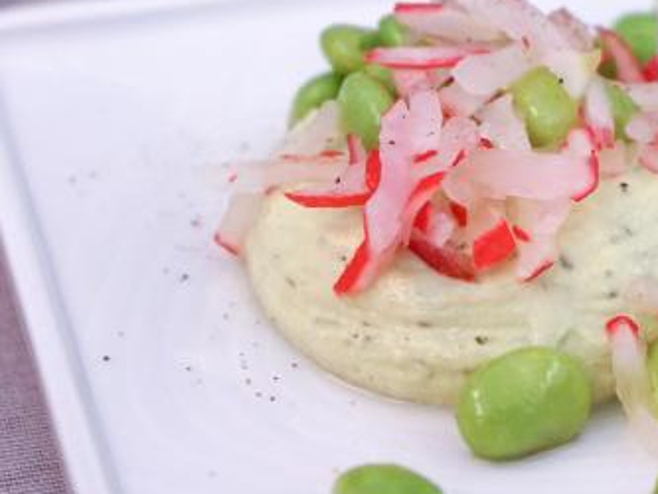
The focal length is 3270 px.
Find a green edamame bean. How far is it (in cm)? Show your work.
Location: (524, 404)
Edges: (459, 427), (585, 378)
Apparent size = √((585 − 459)² + (427 − 378)²) = 135 px
Physical size ≈ 1.4 cm
Depth = focal length × physical size / apparent size = 3270 × 1.4 / 135 = 33.9 cm
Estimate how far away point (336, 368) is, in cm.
34.5
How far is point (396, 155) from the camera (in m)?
0.35
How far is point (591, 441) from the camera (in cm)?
33.7
